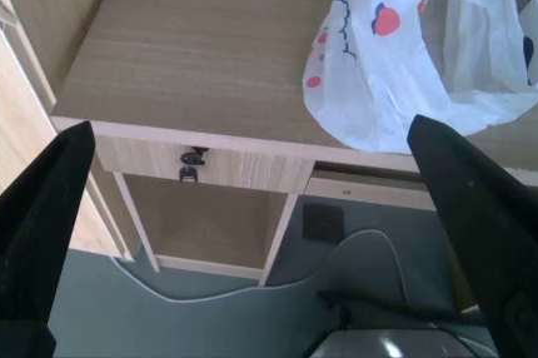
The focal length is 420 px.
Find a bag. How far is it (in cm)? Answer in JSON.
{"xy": [384, 75], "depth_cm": 39.5}
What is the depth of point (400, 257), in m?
1.13
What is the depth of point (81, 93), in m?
0.51
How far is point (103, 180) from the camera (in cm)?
78.6
